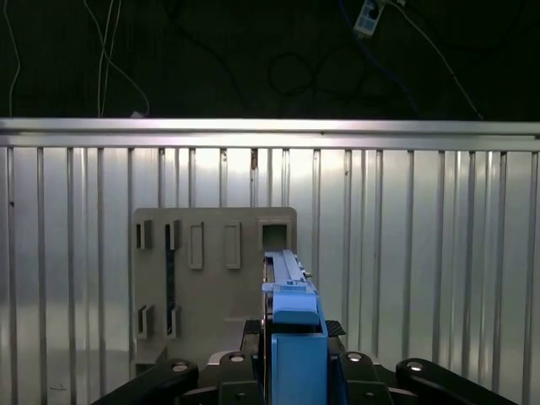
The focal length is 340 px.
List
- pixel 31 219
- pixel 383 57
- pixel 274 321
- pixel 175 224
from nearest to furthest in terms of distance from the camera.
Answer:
pixel 274 321 → pixel 175 224 → pixel 31 219 → pixel 383 57

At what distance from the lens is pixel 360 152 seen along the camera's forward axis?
0.428 m

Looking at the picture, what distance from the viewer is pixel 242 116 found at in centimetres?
124.9

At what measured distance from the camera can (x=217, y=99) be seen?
4.089ft

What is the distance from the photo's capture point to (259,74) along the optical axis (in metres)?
1.238

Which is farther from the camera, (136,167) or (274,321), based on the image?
(136,167)

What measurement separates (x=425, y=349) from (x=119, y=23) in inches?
55.88

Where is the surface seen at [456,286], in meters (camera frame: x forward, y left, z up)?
(0.432, -0.246, -0.104)

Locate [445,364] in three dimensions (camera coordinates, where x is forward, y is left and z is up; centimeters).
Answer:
(43.5, -23.2, -20.7)

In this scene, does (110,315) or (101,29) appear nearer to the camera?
(110,315)

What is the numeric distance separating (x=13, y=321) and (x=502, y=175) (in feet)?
2.205

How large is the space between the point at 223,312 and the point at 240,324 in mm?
26

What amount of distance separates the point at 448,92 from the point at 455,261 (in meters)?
1.039

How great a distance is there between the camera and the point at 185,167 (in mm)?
431

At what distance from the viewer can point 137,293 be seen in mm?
430

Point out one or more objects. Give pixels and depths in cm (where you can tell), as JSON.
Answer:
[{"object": "disk", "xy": [290, 270]}, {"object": "fixture plate", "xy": [211, 278], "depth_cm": 42.5}]

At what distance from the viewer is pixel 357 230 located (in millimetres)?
431

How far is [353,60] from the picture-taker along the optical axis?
1232mm
